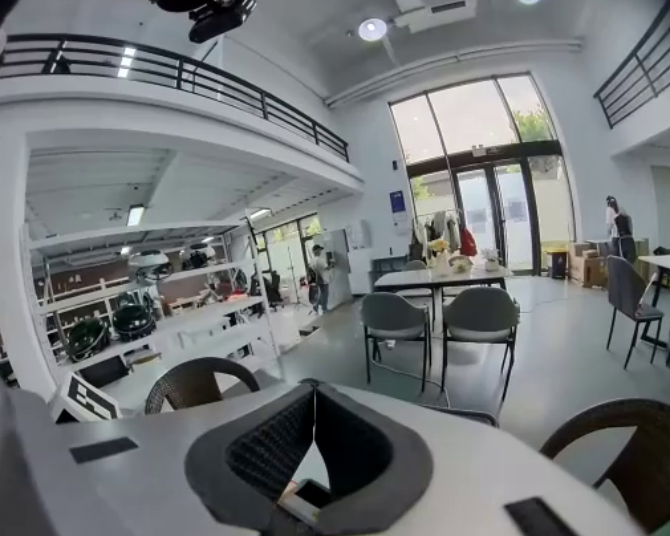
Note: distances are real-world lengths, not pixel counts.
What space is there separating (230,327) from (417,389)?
7.936 ft

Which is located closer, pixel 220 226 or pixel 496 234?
pixel 220 226

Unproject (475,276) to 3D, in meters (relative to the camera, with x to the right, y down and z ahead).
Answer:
(1.142, 0.052, 1.469)

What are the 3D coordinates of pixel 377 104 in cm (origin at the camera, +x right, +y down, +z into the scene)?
(113.4, -414.6, 435.1)

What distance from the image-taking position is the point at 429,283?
1.570 metres

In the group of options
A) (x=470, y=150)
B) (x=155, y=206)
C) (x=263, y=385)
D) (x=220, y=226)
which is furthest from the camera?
(x=470, y=150)

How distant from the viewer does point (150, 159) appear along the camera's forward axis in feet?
5.829

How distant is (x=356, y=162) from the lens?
190.36 inches

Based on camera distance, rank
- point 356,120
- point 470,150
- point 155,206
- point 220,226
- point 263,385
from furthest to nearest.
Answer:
point 356,120
point 470,150
point 155,206
point 220,226
point 263,385

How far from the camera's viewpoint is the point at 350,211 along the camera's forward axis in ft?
16.682

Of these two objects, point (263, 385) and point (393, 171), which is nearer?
point (263, 385)

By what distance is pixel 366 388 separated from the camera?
1457mm

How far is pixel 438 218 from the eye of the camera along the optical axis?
3949 millimetres

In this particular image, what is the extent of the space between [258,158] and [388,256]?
350.6 centimetres

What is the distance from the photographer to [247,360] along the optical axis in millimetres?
2207

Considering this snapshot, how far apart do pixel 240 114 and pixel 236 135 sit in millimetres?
254

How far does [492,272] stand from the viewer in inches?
58.36

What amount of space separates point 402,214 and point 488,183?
2042 millimetres

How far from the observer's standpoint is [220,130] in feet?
5.659

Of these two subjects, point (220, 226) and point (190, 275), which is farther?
point (220, 226)

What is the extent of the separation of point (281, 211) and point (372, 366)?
17.560 ft

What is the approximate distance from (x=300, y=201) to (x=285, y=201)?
1.434 ft

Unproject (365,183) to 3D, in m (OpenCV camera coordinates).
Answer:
(0.767, -2.081, 4.812)
